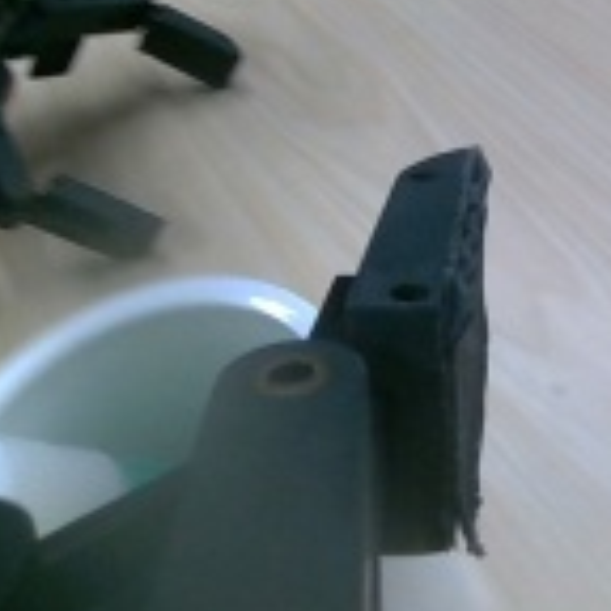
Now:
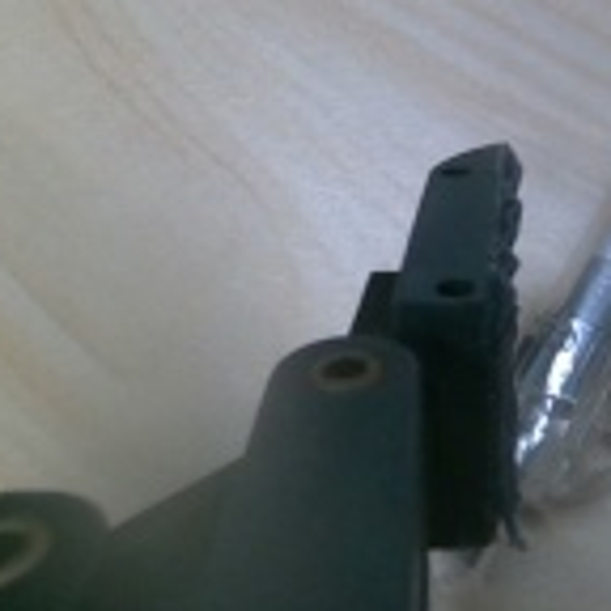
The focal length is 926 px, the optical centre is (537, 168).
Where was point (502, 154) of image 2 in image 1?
on the gripper
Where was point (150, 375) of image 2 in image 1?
out of view
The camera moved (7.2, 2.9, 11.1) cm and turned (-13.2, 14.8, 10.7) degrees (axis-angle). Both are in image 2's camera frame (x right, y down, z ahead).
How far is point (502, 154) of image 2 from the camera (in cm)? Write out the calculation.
Match in image 1: it moves with the camera, so can't triangulate
Depth ≈ 9.6 cm
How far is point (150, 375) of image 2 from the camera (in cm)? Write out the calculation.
Match in image 1: out of view, so can't triangulate
Depth ≈ 11.5 cm
